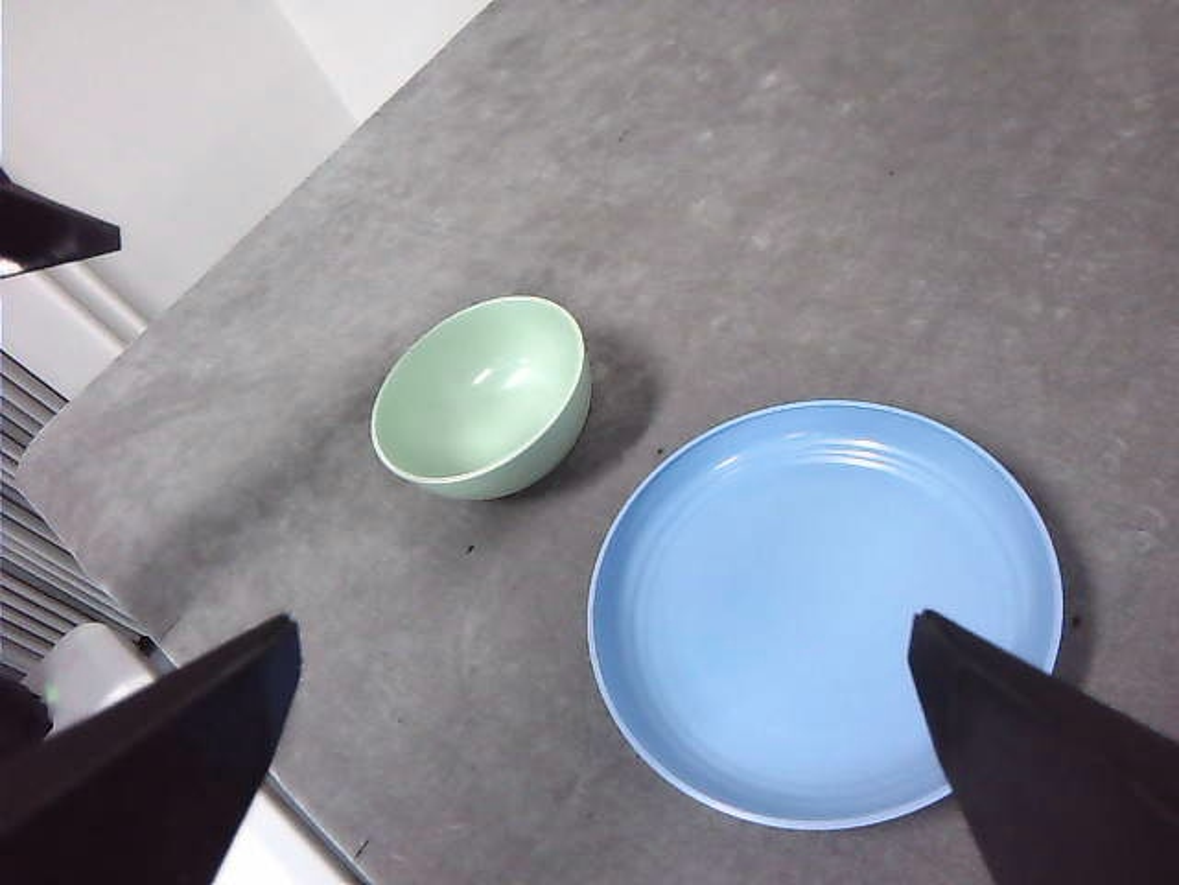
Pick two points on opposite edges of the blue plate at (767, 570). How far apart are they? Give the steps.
True span ~ 19.6 cm
Edges: (673, 785), (960, 436)
Span in pixels = sqrt((960 - 673)**2 + (785 - 436)**2) = 452 px
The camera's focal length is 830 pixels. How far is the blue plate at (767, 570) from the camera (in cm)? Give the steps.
Depth = focal length * true span / span in pixels = 830 * 19.6 / 452 = 36.0 cm
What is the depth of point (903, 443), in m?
0.39
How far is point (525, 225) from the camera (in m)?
0.65
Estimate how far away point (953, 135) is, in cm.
52.7
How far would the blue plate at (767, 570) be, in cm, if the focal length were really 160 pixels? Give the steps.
Depth = focal length * true span / span in pixels = 160 * 19.6 / 452 = 6.9 cm
